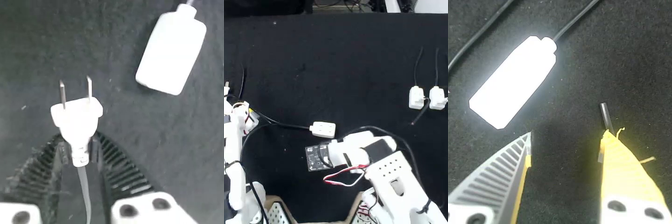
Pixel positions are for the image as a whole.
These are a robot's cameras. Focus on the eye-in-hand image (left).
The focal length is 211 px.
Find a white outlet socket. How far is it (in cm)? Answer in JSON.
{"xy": [171, 51], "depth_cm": 13.6}
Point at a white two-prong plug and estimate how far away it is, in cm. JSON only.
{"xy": [76, 117], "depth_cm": 11.2}
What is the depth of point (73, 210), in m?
0.19
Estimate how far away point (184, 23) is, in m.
0.13
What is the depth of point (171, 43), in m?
0.13
